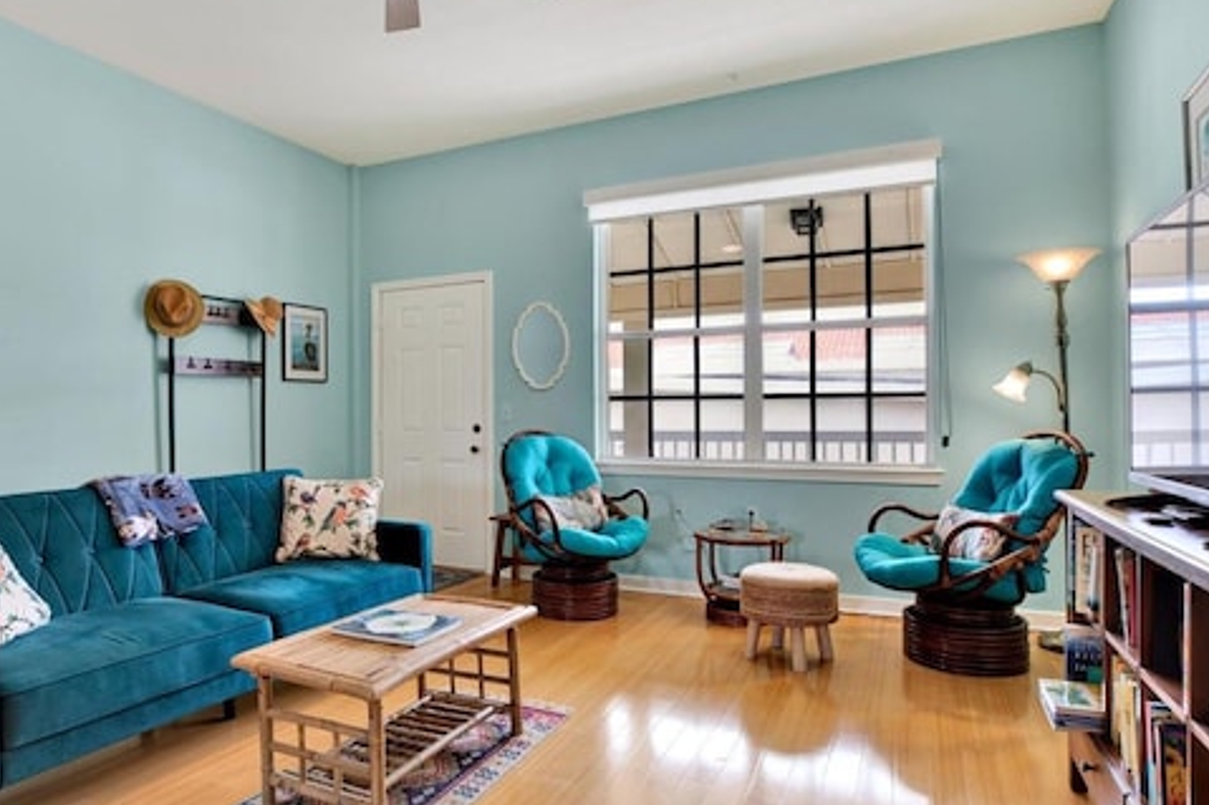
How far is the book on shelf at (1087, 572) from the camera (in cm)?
227.0
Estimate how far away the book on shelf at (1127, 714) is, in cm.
185.0
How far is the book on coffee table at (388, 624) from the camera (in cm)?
232.2
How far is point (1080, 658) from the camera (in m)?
2.299
